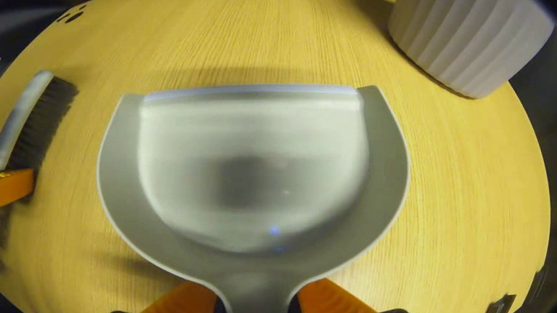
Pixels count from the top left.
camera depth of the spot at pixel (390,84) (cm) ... 21.5
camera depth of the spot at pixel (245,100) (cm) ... 16.5
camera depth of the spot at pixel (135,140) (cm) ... 14.7
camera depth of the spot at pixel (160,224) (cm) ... 12.8
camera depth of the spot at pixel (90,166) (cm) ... 15.8
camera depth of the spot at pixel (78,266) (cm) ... 12.1
